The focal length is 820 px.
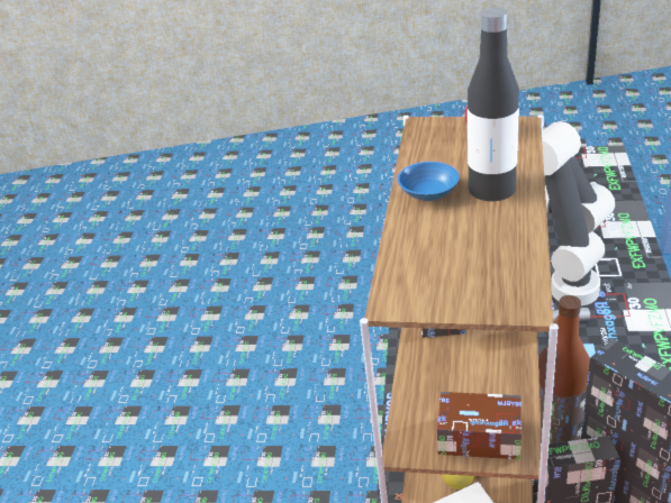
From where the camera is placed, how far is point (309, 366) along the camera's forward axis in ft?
8.774

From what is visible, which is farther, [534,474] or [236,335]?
[236,335]

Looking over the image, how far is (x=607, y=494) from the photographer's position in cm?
113.2

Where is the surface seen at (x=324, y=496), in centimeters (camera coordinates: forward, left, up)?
(226.3, 3.1, -67.4)

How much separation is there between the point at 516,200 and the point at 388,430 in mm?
335

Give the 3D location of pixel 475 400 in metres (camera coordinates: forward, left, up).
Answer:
(1.013, -0.174, -0.185)

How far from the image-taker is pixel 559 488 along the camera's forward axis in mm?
1115

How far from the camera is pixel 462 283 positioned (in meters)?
0.896

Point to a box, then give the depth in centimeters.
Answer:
(479, 424), 98.1 centimeters

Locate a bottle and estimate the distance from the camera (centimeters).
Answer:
(492, 113), 94.4 centimeters

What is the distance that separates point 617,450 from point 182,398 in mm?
1743

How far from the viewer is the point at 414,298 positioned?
0.886 meters

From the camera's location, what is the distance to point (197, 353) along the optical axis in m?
2.784

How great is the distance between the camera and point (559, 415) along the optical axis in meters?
1.218

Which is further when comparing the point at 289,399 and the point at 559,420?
the point at 289,399

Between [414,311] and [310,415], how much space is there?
5.579 ft

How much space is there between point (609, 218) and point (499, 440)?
947 millimetres

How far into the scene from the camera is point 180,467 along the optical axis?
240.2cm

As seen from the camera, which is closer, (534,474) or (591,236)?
(534,474)
